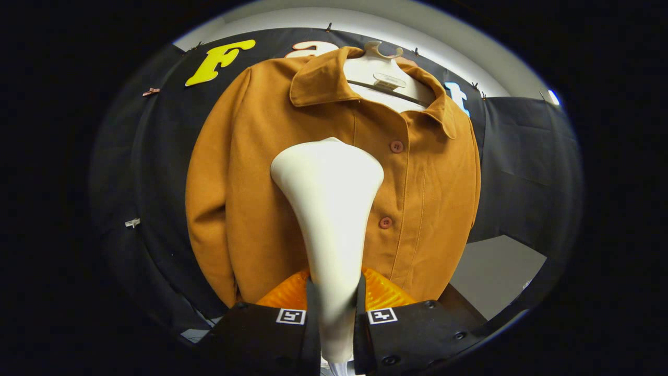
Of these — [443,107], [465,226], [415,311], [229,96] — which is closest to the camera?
[415,311]

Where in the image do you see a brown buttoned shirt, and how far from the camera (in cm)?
[250, 199], 14.6 cm

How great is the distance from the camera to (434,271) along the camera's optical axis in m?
0.216

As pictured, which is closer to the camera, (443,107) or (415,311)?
(415,311)

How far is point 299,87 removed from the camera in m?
0.139

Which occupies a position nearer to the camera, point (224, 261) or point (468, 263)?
point (224, 261)

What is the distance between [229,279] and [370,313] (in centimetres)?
18.7

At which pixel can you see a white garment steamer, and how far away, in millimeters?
(329,209), 112 millimeters

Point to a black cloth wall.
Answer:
[522, 166]

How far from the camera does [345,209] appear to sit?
114mm

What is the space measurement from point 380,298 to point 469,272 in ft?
1.094

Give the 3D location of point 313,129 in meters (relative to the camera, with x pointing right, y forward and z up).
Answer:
(-0.024, 0.156, 0.074)

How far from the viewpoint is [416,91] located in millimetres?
189

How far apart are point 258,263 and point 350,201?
0.420 ft

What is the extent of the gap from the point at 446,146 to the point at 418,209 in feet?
0.357

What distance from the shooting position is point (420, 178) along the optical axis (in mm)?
187

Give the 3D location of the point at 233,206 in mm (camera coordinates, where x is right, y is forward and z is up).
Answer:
(-102, 144, -12)

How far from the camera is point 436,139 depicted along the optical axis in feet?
0.601

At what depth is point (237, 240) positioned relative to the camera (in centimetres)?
14.7

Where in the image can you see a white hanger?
(383, 62)

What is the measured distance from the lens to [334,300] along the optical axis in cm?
9.6
